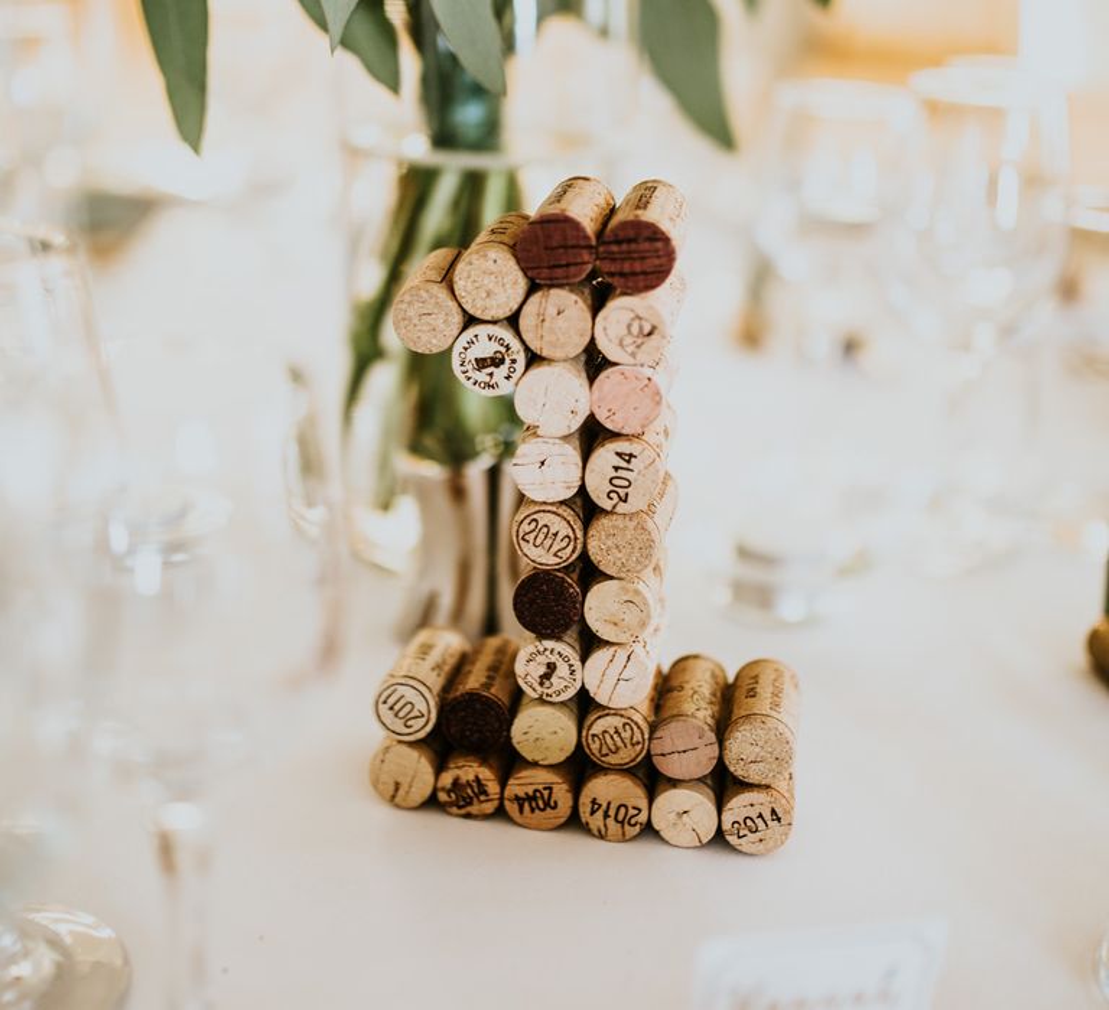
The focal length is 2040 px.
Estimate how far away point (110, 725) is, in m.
0.581
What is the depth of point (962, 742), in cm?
79.5
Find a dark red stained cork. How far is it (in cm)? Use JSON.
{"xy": [556, 250], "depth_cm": 66.1}
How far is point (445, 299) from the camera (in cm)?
67.9
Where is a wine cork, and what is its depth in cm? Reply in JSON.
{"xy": [761, 723], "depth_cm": 69.7}
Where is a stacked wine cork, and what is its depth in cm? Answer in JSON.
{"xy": [591, 540], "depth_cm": 69.5}
